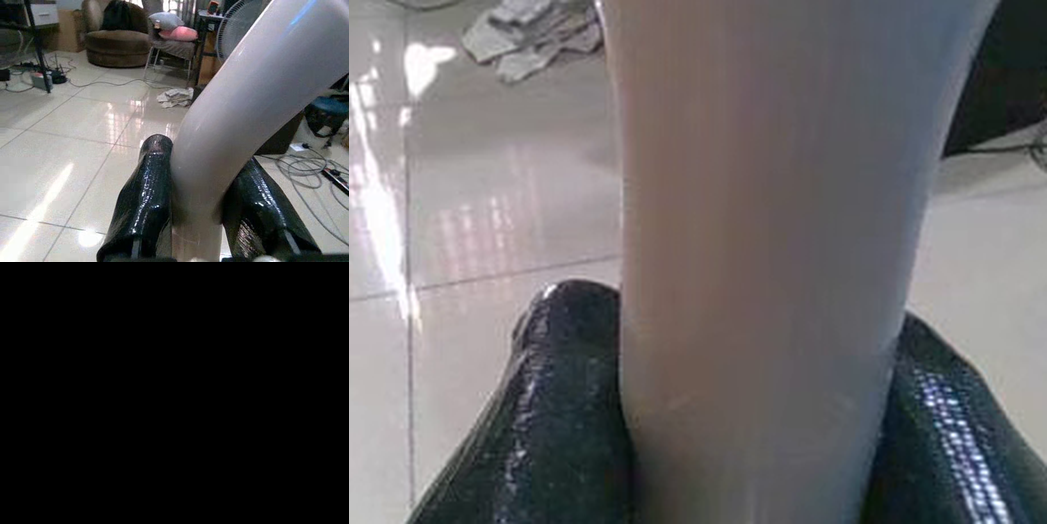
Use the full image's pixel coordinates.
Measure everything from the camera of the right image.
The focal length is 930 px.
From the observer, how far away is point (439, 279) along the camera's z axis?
1.135m

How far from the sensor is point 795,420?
0.065 m

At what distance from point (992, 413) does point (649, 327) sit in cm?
2.8

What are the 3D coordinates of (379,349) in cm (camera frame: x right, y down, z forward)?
(-36.0, 10.0, 103.7)

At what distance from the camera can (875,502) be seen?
0.240 ft

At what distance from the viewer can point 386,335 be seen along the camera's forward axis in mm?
1054

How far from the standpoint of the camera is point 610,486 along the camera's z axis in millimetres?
63

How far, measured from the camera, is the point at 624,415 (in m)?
0.069

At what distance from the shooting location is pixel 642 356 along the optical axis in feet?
0.214

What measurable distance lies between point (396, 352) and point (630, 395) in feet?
3.364

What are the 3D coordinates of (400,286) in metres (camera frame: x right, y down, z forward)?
(-0.365, 0.030, 1.124)

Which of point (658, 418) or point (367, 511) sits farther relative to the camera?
point (367, 511)

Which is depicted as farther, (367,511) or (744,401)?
(367,511)

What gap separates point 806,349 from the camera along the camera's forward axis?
62 millimetres

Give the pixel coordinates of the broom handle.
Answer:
(792,157)
